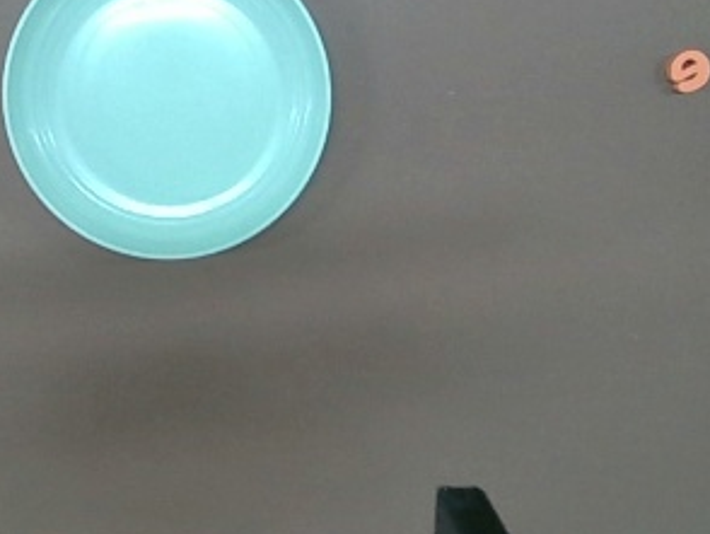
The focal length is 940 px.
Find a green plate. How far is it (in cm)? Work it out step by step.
Pixel: (167, 76)
Edge pixels: (3, 95), (329, 95)
Apparent span = 329 − 3 = 326 px
Physical span ≈ 19.6 cm
Depth = focal length × physical span ÷ apparent span = 940 × 19.6 ÷ 326 = 56.5 cm
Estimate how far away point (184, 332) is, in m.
0.606
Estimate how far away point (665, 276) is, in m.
0.606
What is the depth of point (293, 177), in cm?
57.4
